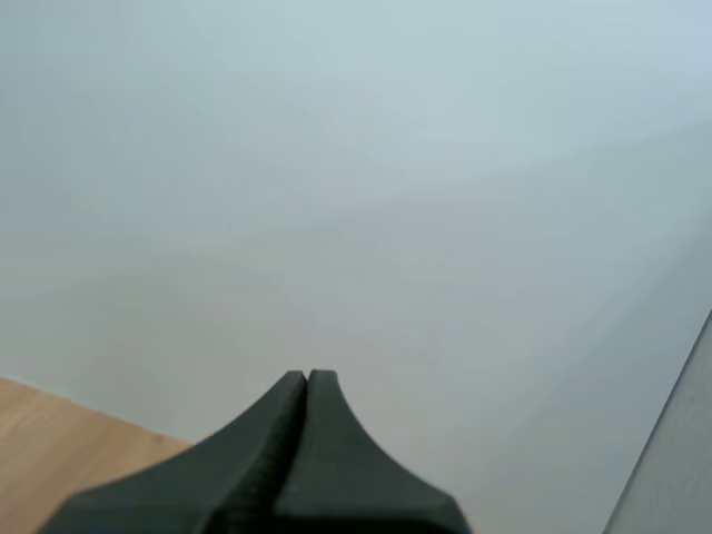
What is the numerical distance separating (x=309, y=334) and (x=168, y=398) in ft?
0.564

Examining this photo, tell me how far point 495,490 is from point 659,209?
37.6 cm

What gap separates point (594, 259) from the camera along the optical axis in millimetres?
482

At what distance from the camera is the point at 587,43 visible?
1.465 ft

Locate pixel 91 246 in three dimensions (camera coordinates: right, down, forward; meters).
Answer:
(-0.278, -0.026, 0.446)

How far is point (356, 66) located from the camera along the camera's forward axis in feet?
1.426

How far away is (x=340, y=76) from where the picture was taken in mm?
435

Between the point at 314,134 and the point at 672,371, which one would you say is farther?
the point at 672,371

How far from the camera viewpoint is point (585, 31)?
44.5 cm

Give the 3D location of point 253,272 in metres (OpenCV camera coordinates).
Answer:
(-0.112, 0.001, 0.459)

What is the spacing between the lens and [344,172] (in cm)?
44.9

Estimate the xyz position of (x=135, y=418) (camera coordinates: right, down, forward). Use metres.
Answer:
(-0.248, 0.164, 0.474)

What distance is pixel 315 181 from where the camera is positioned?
0.449 meters

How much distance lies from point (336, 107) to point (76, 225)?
29.5cm

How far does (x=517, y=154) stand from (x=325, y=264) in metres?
0.237

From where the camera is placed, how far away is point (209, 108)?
432mm

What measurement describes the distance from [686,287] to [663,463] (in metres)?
0.206

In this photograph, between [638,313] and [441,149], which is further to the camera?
[638,313]

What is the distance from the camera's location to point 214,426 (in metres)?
0.479

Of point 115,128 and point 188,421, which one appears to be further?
point 188,421

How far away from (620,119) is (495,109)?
139 mm
